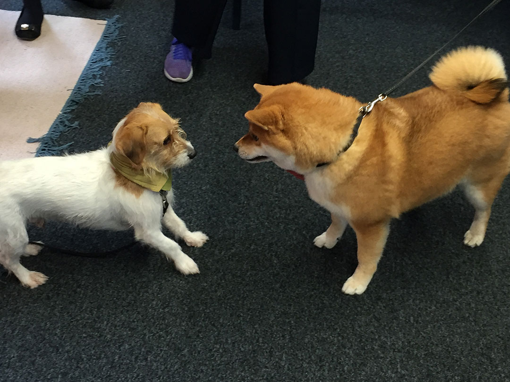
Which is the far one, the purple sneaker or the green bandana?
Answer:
purple sneaker
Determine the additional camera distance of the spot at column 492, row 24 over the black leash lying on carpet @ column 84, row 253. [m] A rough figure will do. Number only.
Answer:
0.6
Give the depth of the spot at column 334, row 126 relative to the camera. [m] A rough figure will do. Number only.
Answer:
1.2
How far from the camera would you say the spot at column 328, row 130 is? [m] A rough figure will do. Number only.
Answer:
1.2
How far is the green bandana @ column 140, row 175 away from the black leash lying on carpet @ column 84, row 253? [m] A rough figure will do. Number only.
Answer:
0.3
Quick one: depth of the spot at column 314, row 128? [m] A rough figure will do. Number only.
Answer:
1.2
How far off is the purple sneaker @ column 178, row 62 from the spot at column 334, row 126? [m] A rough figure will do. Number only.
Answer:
0.9
